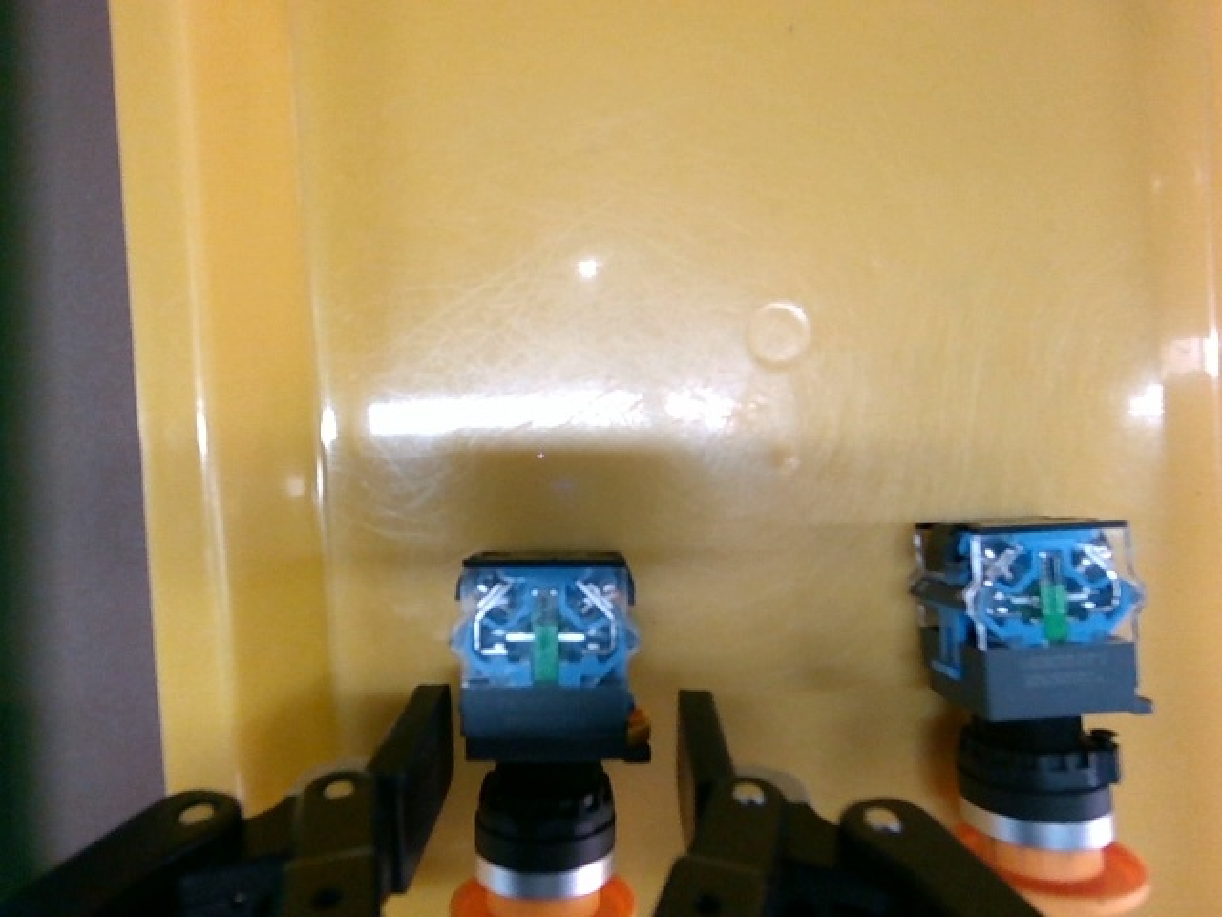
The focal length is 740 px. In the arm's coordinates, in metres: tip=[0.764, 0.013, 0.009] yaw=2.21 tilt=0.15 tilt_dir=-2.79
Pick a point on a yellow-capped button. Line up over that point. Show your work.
Yellow-capped button: pixel (548, 709)
Going straight down, the gripper lands at: (567, 730)
Gap right in the picture ≈ -0.003 m
Gap up in the picture ≈ 0.011 m
Picture right, in the arm's axes = (cos(yaw), sin(yaw)) = (cos(2.21), sin(2.21)) = (-0.597, 0.803)
Picture up, in the arm's axes = (-sin(yaw), cos(yaw)) = (-0.803, -0.597)
Move = gap right × picture right + gap up × picture up = -0.003 × (-0.597, 0.803) + 0.011 × (-0.803, -0.597) = (-0.007, -0.009) m
Goal = tip + move = (0.764, 0.013) + (-0.007, -0.009) = (0.757, 0.004) m
Distance to move = √((-0.007)² + (-0.009)²) = 0.011 m
Lined up already (within 0.02 m)? 0.011 < 0.02, so yes
